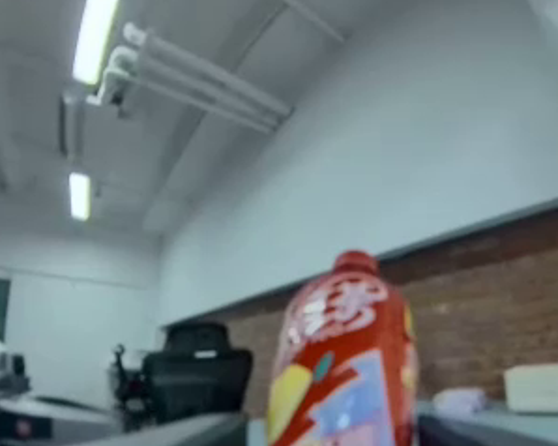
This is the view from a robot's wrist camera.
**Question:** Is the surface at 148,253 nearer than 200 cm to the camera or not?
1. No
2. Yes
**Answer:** 1.

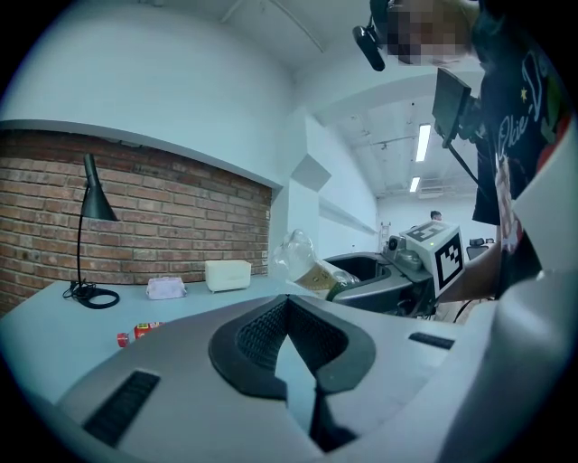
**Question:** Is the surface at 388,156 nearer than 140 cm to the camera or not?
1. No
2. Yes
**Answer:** 1.

